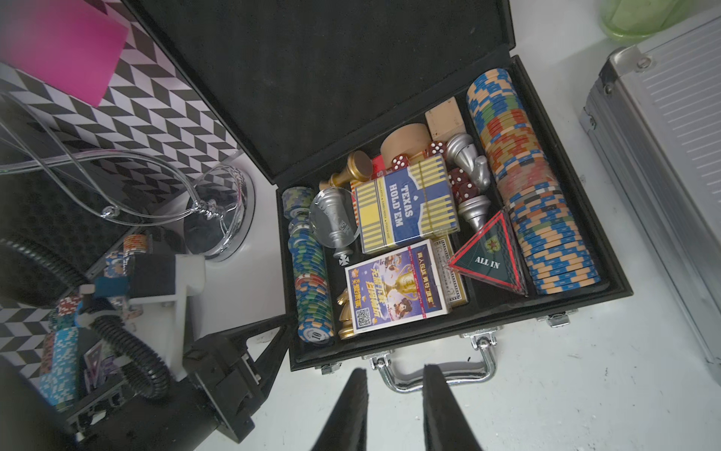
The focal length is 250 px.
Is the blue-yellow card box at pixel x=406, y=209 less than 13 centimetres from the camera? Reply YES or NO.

NO

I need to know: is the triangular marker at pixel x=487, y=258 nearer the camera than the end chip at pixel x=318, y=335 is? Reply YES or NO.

YES

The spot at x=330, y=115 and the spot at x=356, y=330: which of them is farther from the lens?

spot at x=330, y=115

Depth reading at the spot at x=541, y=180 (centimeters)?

18

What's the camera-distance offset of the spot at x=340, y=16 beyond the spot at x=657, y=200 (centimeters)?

6

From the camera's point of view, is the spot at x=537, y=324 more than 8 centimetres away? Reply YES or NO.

YES

